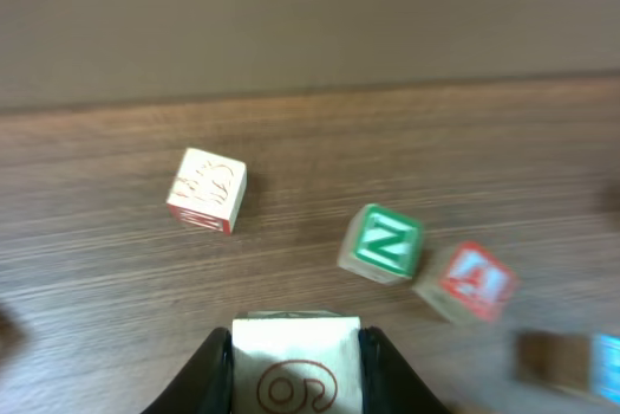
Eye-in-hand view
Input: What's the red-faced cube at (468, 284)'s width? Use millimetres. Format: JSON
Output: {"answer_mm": 36}
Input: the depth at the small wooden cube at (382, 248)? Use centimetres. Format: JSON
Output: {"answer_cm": 17}
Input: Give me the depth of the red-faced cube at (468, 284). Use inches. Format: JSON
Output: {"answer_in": 7}
